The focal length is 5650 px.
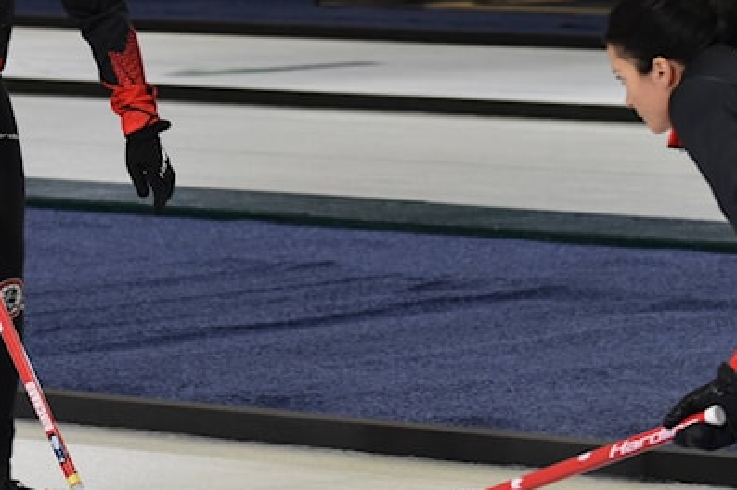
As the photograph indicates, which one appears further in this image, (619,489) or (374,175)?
(374,175)

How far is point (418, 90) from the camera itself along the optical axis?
71.8ft

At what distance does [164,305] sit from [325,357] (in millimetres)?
1320

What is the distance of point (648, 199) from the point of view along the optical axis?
16117 mm

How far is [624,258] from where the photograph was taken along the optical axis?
46.5ft

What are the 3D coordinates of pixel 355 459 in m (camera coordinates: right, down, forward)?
(-0.02, 0.38, 9.98)

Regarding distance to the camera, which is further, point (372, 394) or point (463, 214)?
point (463, 214)

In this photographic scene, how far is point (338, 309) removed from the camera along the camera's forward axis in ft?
42.1

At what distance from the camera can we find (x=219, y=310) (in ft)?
42.0

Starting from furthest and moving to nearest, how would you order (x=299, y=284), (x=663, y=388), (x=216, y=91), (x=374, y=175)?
(x=216, y=91) > (x=374, y=175) > (x=299, y=284) > (x=663, y=388)

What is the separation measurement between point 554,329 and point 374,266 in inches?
70.9

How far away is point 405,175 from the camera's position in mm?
17234

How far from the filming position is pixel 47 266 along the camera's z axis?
1400cm

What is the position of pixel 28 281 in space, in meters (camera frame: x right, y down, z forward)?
(-0.81, 0.09, 13.52)

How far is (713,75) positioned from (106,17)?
241 centimetres

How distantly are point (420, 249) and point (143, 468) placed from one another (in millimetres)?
4761

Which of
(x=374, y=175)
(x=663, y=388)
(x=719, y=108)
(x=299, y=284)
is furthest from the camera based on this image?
(x=374, y=175)

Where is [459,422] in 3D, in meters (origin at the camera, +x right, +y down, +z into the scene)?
(0.17, 0.32, 10.31)

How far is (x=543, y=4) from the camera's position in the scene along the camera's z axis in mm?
29675

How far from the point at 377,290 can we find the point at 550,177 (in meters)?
3.83

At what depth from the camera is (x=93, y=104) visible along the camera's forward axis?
832 inches

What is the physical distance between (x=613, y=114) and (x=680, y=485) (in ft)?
34.9
